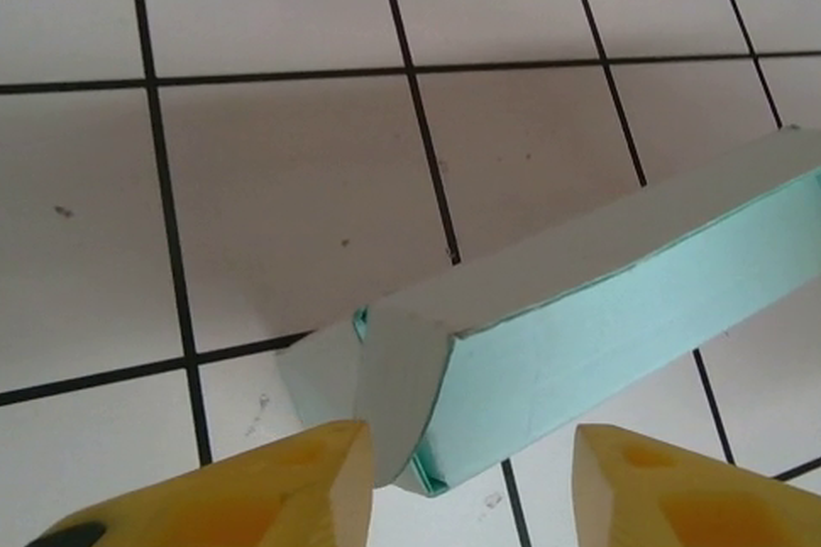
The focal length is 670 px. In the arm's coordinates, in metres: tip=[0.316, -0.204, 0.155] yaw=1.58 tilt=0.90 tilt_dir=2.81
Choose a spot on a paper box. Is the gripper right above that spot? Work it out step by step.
Paper box: at (733, 222)
Spot straight below the gripper: (410, 457)
Error right in the image ≈ 0.088 m
Error up in the image ≈ 0.058 m
Image right, in the arm's axes = (cos(yaw), sin(yaw)) = (cos(1.58), sin(1.58)) = (-0.009, 1.000)
Image up, in the arm's axes = (-sin(yaw), cos(yaw)) = (-1.000, -0.009)
Move = error right · image right + error up · image up = 0.088 · (-0.009, 1.000) + 0.058 · (-1.000, -0.009) = (-0.059, 0.087) m
Goal = tip + move = (0.316, -0.204) + (-0.059, 0.087) = (0.257, -0.117) m
Length of the move = √((-0.059)² + 0.087²) = 0.105 m
Lined up (within 0.02 m)? 0.105 ≥ 0.02, so no
